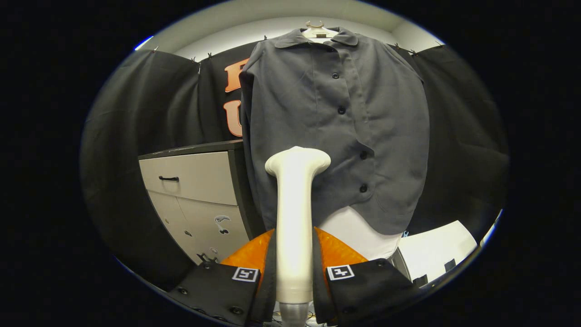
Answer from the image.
[request] Give the depth of the garment steamer at [295, 218] relative to the camera. In cm, please. Format: JSON
[reply] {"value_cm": 12.2}
[request] quick check: the shirt at [336, 131] or the cream cabinet at [195, 181] closer to cam? Format: JSON
[reply] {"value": "shirt"}
[request] Give an estimate of the distance between the garment steamer at [295, 218] and the black drawer handle at [174, 179]. In cm, please. Format: JSON
[reply] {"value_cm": 44.9}
[request] I want the one farther from the camera, the surface at [292, 219] or the black drawer handle at [174, 179]. Format: JSON
[reply] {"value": "black drawer handle at [174, 179]"}
[request] Can you measure the shirt at [336, 131] to the cream cabinet at [195, 181] in cm? Format: JSON
[reply] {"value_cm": 38.4}
[request] How far into the scene is the surface at [274, 198], counting from the camera in cm? Format: JSON
[reply] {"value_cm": 30.1}
[request] The surface at [292, 219] and the surface at [326, 249]: distance in cm? Format: JSON
[reply] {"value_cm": 4.1}
[request] Check whether the distance from the camera to the surface at [217, 136] is below 40 cm. Format: JSON
[reply] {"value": false}
